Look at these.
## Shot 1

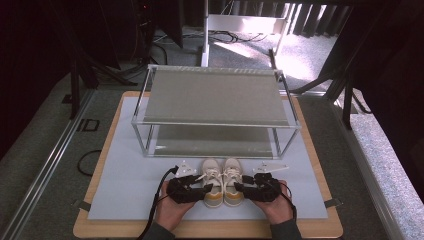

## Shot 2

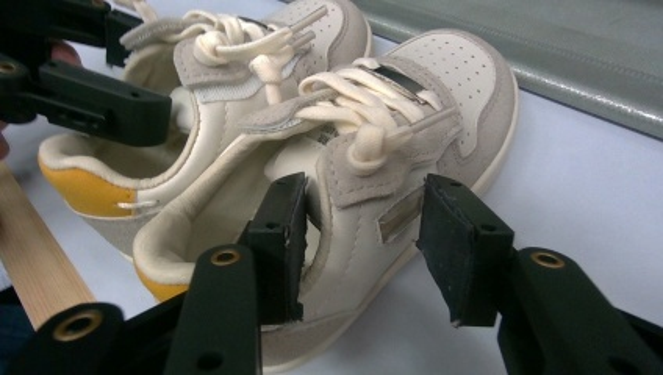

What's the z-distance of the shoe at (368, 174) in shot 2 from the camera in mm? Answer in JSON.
{"value_mm": 87}
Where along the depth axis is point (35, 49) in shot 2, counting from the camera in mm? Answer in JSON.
{"value_mm": 155}
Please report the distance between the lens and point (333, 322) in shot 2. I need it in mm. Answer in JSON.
{"value_mm": 93}
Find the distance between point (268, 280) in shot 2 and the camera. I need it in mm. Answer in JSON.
{"value_mm": 69}
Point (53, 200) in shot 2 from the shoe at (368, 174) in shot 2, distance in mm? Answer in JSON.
{"value_mm": 200}
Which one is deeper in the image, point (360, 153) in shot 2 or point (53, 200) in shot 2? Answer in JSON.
{"value": "point (53, 200) in shot 2"}
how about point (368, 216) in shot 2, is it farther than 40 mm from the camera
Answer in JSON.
{"value": true}
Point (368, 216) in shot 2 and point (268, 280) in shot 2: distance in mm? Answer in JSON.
{"value_mm": 32}
